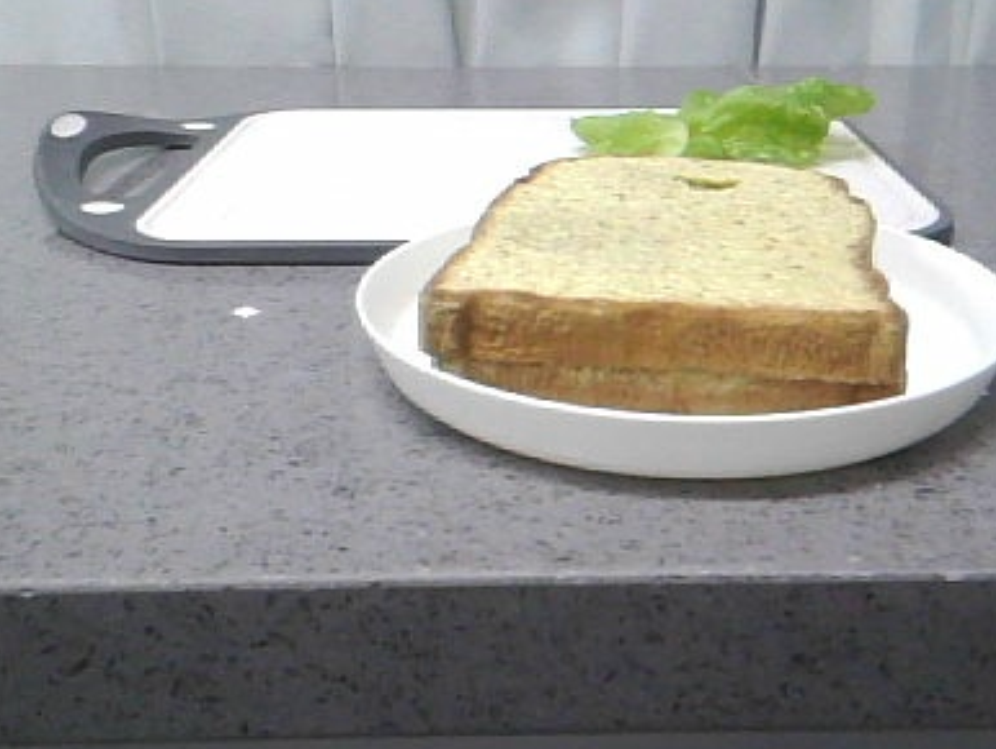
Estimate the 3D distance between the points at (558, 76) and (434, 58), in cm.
8.4
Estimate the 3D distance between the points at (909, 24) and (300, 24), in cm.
40.5
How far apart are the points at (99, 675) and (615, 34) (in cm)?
67.8
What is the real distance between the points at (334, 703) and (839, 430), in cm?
12.6
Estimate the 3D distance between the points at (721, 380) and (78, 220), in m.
0.291
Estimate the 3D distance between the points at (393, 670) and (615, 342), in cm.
9.2
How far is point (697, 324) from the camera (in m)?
0.296
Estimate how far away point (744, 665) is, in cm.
27.0
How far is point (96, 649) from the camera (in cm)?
26.5
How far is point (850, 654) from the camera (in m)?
0.270
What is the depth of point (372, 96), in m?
0.849
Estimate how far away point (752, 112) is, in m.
0.554
